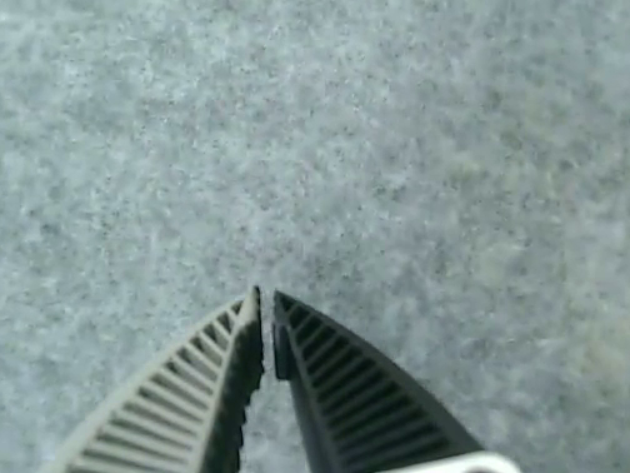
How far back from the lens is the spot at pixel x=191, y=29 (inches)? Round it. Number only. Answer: 6
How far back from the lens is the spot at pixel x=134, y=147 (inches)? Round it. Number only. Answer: 6
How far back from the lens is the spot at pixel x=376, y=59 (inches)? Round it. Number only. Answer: 6
